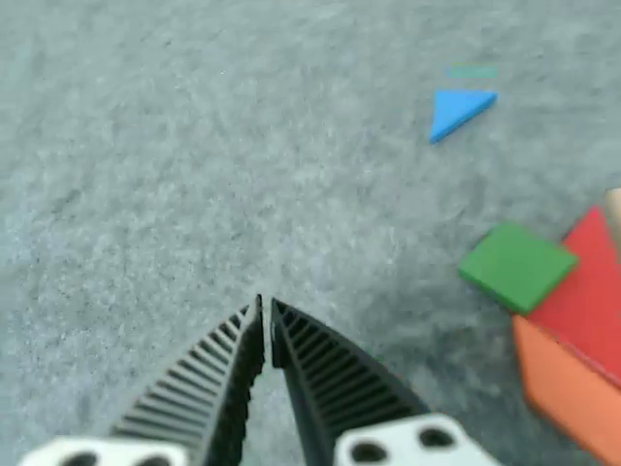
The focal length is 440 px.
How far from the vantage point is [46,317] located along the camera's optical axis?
9.52 inches

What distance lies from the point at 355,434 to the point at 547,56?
272mm

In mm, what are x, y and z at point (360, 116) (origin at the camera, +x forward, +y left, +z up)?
(265, -31, 70)

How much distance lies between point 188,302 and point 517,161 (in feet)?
0.62

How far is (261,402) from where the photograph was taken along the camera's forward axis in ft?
0.66

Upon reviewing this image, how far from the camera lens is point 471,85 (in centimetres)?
26.3

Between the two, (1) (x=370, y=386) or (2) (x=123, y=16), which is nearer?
(1) (x=370, y=386)

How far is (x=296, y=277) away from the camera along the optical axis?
0.23 m

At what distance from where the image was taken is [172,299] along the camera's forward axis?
232 mm

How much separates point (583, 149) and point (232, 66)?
222 millimetres

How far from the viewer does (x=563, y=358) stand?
0.18 metres

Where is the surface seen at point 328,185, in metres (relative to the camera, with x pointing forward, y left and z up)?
(0.247, -0.011, 0.027)

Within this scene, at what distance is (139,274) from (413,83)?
7.77 inches

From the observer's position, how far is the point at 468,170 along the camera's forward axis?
0.24 metres

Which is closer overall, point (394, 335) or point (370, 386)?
point (370, 386)

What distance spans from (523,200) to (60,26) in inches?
14.63

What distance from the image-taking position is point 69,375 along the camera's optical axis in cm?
22.5

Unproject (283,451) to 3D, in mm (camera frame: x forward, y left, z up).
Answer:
(191, 11, -95)

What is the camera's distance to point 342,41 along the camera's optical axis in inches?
11.65

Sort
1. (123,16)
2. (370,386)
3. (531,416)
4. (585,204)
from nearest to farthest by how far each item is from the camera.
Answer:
(370,386)
(531,416)
(585,204)
(123,16)

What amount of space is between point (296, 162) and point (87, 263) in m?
0.13

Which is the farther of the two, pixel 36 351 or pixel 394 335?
pixel 36 351

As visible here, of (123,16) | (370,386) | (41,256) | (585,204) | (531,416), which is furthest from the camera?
(123,16)
